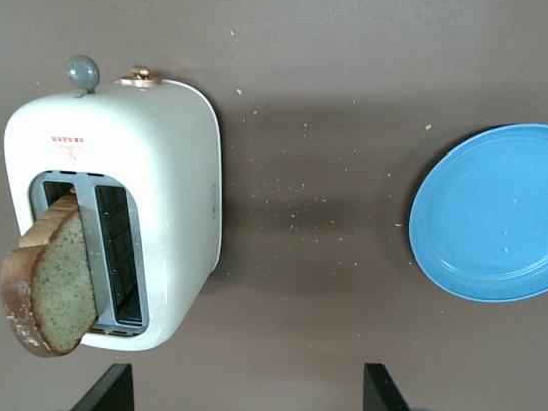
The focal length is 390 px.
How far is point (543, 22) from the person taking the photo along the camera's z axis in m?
0.354

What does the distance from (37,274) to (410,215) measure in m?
0.340

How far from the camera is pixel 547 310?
454 millimetres

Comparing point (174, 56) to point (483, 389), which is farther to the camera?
point (483, 389)

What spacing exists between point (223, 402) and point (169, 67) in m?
0.471

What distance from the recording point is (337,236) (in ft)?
1.487

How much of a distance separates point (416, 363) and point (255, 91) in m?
0.397

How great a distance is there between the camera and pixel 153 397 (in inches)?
23.23

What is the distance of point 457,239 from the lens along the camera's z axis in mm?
430

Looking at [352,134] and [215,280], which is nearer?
[352,134]

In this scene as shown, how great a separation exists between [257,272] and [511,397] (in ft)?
1.245

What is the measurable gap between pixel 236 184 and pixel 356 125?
14.5 centimetres

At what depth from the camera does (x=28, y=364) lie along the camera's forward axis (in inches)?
23.54

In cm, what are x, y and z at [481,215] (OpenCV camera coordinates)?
(22.4, 1.1, 41.8)

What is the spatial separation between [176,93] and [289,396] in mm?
439

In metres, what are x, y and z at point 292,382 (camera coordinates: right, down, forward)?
(0.026, 0.251, 0.544)

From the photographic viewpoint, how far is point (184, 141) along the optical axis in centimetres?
32.3

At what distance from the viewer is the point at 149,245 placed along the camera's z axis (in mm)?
298

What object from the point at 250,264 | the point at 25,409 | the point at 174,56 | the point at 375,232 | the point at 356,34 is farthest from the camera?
the point at 25,409

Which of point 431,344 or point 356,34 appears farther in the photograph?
point 431,344

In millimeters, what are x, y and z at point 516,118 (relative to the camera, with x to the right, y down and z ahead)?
(237, -85, 384)

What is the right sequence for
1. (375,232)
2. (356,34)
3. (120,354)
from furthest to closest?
(120,354) → (375,232) → (356,34)

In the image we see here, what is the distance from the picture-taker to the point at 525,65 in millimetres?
367
